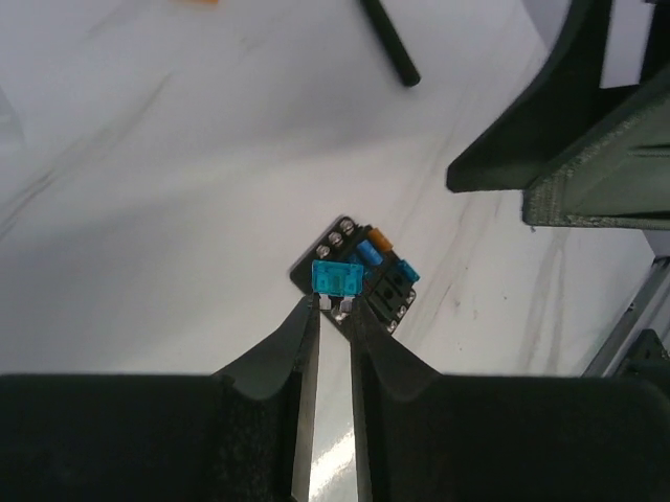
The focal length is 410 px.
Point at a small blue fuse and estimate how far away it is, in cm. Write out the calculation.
Position in the image: (333, 277)
Edge pixels: (312, 284), (361, 288)
Span in the image = √((361 − 312)² + (288 − 284)²) = 49 px
Actual span ≈ 1.8 cm
Distance = focal length × actual span ÷ span in the image = 410 × 1.8 ÷ 49 = 15.1 cm
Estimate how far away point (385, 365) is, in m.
0.084
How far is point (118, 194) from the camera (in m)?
0.232
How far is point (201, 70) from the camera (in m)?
0.280
